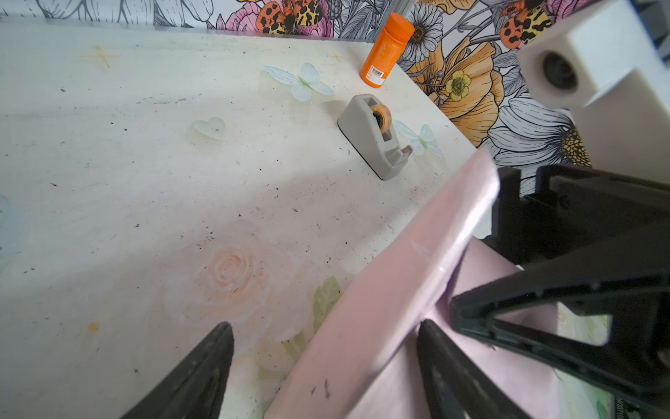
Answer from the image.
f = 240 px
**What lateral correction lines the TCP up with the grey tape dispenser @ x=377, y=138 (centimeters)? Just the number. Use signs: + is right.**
+7.6

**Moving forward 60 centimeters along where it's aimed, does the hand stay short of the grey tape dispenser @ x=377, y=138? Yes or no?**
no

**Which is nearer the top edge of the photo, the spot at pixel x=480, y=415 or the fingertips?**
the fingertips

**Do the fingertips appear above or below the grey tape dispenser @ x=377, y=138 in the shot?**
below

